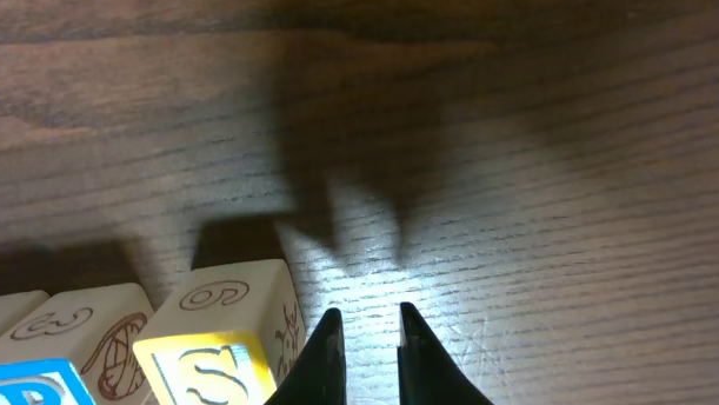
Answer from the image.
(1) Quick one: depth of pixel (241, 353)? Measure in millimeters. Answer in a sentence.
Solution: From the lens, pixel (241, 353) is about 86 mm away.
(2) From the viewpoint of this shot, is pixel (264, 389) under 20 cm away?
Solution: Yes.
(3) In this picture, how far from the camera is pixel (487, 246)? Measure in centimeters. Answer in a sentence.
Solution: Pixel (487, 246) sits 10.6 cm from the camera.
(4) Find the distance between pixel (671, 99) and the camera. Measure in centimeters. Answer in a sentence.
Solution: Pixel (671, 99) has a depth from the camera of 9.0 cm.
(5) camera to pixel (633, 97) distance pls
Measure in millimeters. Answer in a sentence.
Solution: The distance from the camera to pixel (633, 97) is 90 mm.
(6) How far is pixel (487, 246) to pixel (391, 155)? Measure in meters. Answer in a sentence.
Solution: The segment joining pixel (487, 246) and pixel (391, 155) has a length of 0.037 m.
